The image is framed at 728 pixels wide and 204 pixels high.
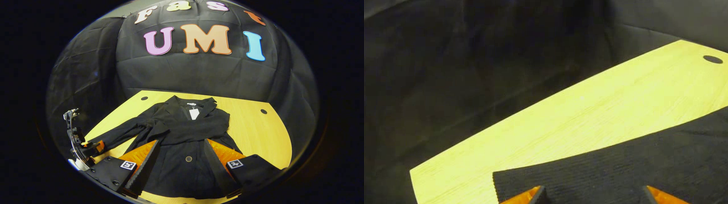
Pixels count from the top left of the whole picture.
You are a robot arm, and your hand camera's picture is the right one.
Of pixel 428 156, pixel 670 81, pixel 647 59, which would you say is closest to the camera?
pixel 670 81

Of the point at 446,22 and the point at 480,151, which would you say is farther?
the point at 446,22

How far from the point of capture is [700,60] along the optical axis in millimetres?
313

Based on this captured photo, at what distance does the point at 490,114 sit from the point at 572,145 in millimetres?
394

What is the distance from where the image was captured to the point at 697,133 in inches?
6.03

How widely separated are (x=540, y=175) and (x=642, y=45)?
2.326ft

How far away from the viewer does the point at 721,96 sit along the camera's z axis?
0.642ft

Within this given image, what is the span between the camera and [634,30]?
25.96 inches

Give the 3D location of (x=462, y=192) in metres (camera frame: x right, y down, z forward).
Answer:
(-0.080, 0.087, 0.148)

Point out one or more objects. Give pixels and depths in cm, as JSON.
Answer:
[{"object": "yellow wooden worktop", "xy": [595, 111], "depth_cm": 21.7}]

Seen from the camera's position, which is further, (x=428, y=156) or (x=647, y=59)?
(x=428, y=156)

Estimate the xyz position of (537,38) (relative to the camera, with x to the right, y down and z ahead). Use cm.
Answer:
(-3.2, -21.0, 55.4)

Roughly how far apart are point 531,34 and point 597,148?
46.0 cm

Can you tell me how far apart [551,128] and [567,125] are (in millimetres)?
17

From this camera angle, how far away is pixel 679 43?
433mm

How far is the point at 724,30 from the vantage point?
38.6 cm

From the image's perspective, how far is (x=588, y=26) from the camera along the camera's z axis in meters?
0.678

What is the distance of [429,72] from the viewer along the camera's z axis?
1.258ft
